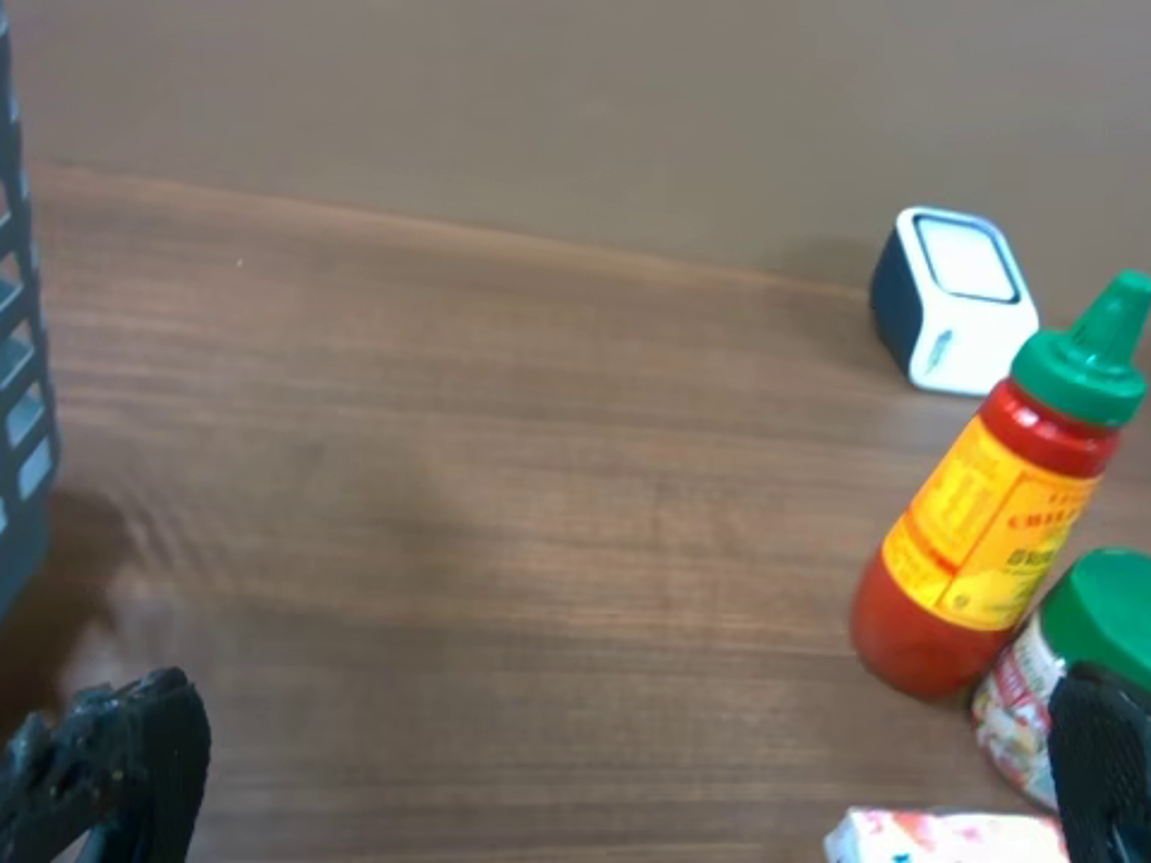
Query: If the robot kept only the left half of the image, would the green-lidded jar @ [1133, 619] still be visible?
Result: no
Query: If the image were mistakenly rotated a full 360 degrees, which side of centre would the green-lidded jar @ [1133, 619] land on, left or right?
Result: right
